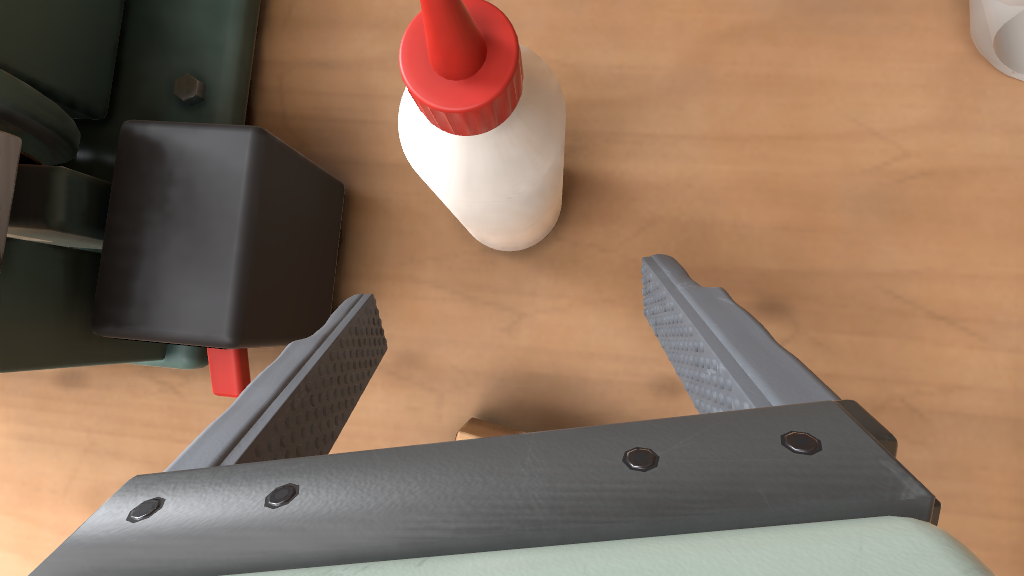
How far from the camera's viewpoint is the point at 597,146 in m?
0.268

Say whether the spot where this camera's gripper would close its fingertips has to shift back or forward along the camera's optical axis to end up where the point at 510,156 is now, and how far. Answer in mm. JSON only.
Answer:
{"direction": "back", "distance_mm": 35}

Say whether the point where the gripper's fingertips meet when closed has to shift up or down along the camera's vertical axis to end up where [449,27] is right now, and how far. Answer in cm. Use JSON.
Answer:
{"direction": "up", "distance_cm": 6.3}

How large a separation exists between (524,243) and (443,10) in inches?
5.98

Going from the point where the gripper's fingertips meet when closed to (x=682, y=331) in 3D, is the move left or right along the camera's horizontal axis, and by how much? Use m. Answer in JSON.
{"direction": "right", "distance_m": 0.046}

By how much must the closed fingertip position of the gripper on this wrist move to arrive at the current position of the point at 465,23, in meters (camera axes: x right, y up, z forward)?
(-0.009, 0.065, -0.076)

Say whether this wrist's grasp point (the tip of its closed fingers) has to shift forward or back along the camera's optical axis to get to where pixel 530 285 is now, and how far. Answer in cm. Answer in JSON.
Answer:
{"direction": "forward", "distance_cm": 7.9}

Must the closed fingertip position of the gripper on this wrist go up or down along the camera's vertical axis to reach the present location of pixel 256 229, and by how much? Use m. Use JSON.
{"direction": "up", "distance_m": 0.030}

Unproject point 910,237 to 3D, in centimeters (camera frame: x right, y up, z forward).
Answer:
(20.3, 2.6, 25.0)

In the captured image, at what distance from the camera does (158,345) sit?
250 millimetres

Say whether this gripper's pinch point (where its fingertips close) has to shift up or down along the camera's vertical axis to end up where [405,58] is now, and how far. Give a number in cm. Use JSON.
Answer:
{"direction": "up", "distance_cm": 6.5}

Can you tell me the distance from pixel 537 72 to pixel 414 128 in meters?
0.042

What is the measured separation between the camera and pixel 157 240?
19.4 cm

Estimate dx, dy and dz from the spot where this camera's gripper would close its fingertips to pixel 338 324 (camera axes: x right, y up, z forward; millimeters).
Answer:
(-55, -6, -26)

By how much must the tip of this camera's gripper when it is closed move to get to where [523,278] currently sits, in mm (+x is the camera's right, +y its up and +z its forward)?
(7, 11, 80)

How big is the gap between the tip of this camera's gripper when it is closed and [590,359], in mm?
90

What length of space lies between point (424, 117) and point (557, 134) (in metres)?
0.042

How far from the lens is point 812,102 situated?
0.260 metres

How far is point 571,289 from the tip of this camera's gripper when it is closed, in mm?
84

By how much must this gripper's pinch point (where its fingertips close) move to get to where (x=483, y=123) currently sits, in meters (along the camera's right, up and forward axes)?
(-0.007, 0.050, -0.054)
